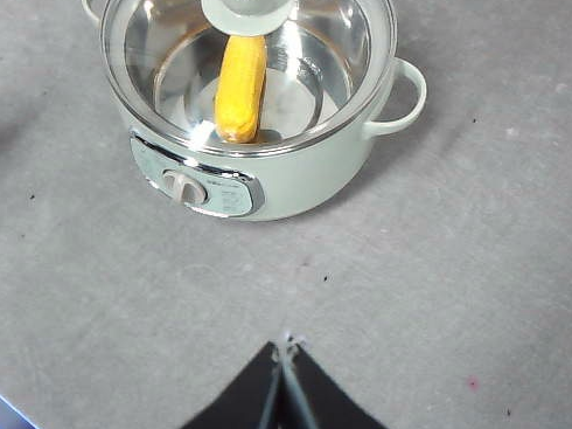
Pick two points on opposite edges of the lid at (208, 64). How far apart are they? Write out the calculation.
Physical size ≈ 22.4 cm
Opposite edges: (106, 64), (390, 64)
Apparent size = 390 − 106 = 284 px
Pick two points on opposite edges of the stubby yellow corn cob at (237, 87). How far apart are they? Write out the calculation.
Physical size ≈ 3.9 cm
Opposite edges: (218, 85), (261, 91)
Apparent size = √((261 − 218)² + (91 − 85)²) = 43 px
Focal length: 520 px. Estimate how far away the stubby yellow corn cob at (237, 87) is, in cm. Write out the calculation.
Depth = focal length × physical size ÷ apparent size = 520 × 3.9 ÷ 43 = 47.2 cm
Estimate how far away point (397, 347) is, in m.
0.474
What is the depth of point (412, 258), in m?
0.504
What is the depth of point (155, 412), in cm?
45.4
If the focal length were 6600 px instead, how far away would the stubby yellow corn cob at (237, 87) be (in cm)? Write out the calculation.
Depth = focal length × physical size ÷ apparent size = 6600 × 3.9 ÷ 43 = 598.6 cm
